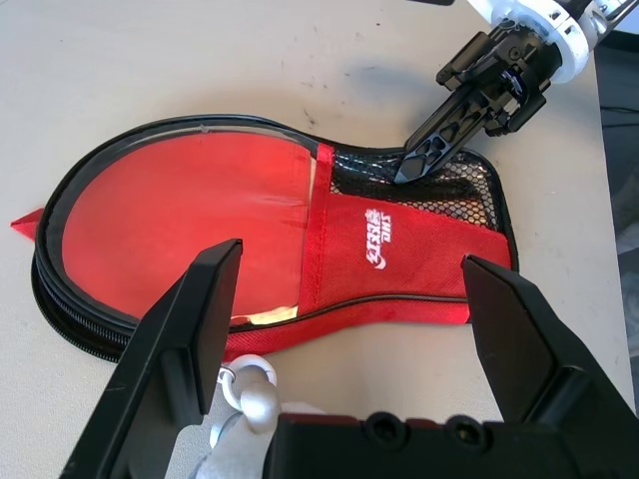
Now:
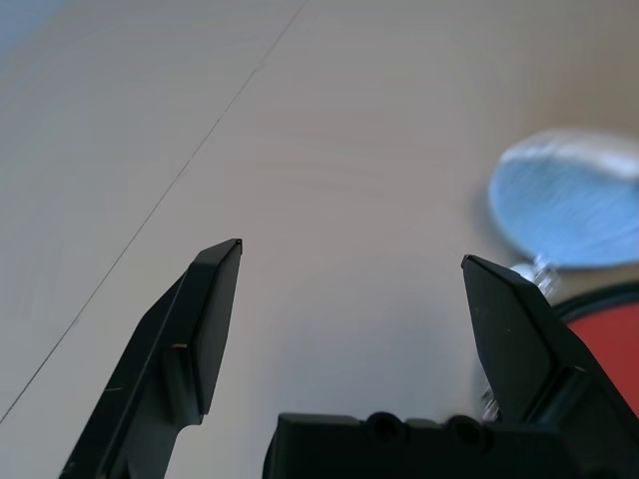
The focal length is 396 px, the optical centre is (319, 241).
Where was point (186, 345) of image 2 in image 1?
on the gripper
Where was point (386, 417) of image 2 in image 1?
on the gripper
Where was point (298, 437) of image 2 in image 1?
on the gripper
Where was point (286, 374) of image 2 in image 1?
out of view
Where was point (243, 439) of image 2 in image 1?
out of view
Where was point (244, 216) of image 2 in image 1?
out of view
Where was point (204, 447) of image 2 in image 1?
out of view
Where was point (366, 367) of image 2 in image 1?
out of view
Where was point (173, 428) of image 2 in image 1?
on the gripper
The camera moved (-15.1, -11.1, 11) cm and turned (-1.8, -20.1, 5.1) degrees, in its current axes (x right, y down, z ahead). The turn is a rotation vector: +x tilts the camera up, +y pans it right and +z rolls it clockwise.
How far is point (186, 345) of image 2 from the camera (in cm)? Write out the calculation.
Same point in image 1: it moves with the camera, so can't triangulate
Depth by eye ≈ 7.6 cm
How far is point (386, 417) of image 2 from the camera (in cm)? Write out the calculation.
Same point in image 1: it moves with the camera, so can't triangulate
Depth by eye ≈ 6.0 cm
